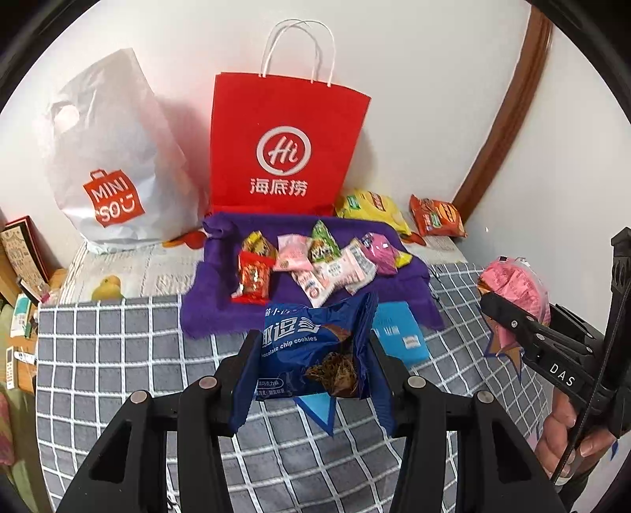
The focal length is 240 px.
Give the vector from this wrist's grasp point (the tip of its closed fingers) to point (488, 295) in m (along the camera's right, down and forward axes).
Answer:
(0.137, -0.018, 0.020)

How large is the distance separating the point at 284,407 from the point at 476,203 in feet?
2.43

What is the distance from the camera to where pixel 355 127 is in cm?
32.2

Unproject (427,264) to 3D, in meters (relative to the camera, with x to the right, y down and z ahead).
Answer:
(0.246, -0.021, 0.468)

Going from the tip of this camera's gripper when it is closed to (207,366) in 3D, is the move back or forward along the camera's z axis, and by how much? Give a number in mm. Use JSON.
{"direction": "forward", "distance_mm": 121}

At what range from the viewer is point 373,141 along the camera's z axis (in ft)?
1.50

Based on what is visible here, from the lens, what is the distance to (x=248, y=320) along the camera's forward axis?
0.899 ft

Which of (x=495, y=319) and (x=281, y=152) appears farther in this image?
(x=281, y=152)

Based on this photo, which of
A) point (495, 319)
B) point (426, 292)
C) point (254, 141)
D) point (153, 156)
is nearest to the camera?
point (495, 319)

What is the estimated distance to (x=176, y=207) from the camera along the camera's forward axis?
0.33m

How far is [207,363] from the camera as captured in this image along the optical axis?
254mm

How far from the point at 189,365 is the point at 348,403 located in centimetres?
19.4

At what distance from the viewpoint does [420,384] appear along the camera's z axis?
7.1 centimetres

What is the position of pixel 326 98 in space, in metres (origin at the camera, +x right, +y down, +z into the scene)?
(0.023, -0.249, 0.279)

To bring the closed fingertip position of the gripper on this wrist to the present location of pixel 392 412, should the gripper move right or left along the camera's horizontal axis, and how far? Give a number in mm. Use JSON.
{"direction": "right", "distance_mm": 26}

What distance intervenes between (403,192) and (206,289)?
0.54 metres

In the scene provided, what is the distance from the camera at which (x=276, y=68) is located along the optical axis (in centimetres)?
29.4

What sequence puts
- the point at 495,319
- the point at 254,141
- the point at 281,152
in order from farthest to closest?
the point at 281,152 > the point at 254,141 > the point at 495,319

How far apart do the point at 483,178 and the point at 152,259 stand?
0.83 metres

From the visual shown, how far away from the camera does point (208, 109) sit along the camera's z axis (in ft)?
1.05

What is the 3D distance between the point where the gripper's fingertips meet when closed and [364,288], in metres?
0.26

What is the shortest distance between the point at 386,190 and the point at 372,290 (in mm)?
320

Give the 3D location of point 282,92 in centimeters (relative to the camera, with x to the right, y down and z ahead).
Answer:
(-3.8, -24.7, 26.1)

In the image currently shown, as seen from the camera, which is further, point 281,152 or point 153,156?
point 281,152

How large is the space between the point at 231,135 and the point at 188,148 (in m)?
0.14

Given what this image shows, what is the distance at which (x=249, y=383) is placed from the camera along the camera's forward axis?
84 mm
